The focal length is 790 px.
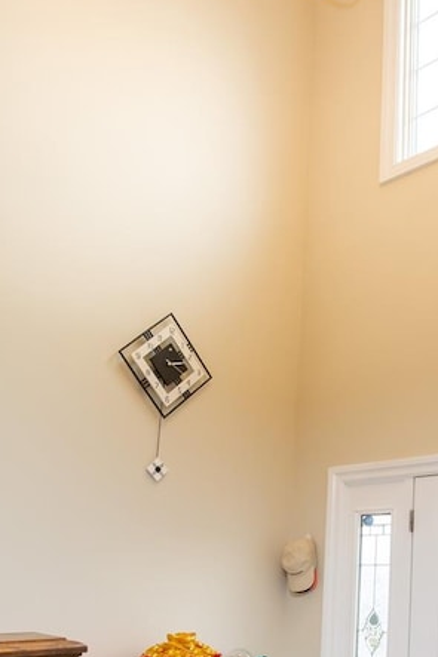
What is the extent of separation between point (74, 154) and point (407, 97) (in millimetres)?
1946

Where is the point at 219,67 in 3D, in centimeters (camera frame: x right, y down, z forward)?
(1, -141, 457)

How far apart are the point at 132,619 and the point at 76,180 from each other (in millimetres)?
2049

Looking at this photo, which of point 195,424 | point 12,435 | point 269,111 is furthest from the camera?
point 269,111

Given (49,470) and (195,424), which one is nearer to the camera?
(49,470)

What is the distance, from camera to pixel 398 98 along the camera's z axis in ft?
14.9

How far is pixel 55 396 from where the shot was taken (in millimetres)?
3490

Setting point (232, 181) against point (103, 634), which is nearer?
point (103, 634)

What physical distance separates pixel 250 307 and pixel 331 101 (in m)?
1.46

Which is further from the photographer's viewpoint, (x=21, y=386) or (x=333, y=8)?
(x=333, y=8)

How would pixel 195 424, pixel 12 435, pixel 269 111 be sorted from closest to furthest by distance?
pixel 12 435 → pixel 195 424 → pixel 269 111

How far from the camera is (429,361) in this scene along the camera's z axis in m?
3.90

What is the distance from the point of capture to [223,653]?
12.8ft

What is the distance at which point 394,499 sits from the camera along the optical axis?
12.8ft

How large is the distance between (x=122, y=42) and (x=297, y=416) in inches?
84.7

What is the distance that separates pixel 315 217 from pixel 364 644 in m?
2.50

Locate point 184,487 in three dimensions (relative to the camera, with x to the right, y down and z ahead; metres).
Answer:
(-0.17, 0.80, 3.91)

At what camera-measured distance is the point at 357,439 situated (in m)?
4.15

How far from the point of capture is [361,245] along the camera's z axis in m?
4.48

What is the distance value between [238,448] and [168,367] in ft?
2.11

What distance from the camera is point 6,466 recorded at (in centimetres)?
328

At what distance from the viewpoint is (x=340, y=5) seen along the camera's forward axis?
16.7 feet

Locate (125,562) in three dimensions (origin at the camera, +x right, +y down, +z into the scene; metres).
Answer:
(-0.44, 1.09, 3.58)
